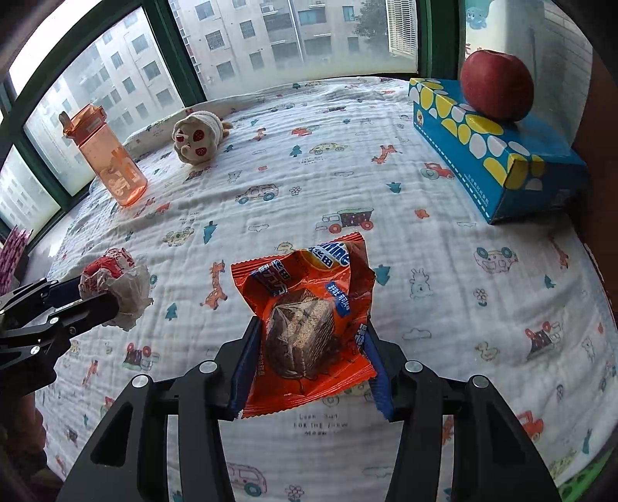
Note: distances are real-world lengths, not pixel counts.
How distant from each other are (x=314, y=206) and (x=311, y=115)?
0.801 ft

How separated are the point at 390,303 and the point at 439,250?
0.07m

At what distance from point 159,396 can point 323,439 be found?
11.6cm

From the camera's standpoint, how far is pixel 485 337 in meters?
0.14

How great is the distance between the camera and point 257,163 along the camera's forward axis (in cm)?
30.8

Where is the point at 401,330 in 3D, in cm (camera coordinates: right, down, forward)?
(6.8, 4.9, 16.0)

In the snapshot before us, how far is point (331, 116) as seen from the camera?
1.163 ft

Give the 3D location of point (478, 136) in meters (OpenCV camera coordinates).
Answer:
(0.158, -0.117, 0.155)

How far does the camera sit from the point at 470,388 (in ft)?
0.20

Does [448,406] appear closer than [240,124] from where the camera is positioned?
Yes

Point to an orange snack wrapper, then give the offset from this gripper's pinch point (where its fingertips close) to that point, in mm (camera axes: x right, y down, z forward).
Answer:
(309, 309), offset (-1, -15, -18)

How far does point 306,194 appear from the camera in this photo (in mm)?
255

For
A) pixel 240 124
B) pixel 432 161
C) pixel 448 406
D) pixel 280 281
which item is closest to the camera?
pixel 448 406

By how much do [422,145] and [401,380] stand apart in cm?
31.3

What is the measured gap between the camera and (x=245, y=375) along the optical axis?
0.270 feet

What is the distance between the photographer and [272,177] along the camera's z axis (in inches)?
11.09

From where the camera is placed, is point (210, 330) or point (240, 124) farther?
point (240, 124)

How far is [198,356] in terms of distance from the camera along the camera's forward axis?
0.577 ft
